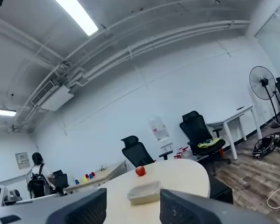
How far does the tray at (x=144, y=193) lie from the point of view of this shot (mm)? The depth is 372mm.
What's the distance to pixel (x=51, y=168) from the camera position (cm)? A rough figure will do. Roughly 247cm from the viewpoint.
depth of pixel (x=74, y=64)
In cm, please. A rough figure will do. 233cm, roughly.
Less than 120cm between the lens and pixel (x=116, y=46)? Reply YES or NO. NO
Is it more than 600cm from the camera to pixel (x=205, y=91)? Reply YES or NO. NO
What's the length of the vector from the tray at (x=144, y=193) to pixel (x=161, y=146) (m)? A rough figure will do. Roughly 1.67m in a straight line.
